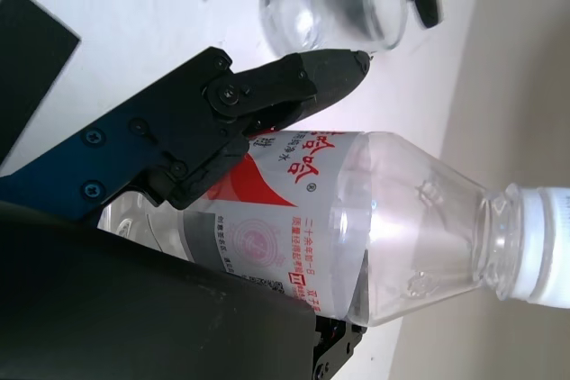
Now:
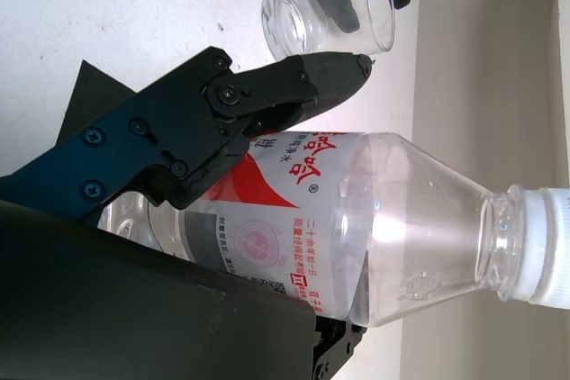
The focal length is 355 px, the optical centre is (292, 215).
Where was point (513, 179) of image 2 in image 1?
hidden
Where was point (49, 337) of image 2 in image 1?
on the gripper
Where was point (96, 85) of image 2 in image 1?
[25, 23]
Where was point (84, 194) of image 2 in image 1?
on the gripper
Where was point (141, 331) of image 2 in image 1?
on the gripper
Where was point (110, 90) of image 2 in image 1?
[42, 32]
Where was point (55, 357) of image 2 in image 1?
on the gripper
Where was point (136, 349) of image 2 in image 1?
on the gripper
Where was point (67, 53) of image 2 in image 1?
out of view
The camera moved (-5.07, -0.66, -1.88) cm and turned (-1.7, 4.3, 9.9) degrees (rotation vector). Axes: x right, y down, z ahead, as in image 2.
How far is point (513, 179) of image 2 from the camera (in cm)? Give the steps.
Same point in image 1: hidden, so can't triangulate
Depth by eye ≈ 50.3 cm
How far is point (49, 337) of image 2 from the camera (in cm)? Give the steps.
Same point in image 1: it moves with the camera, so can't triangulate
Depth by eye ≈ 4.7 cm
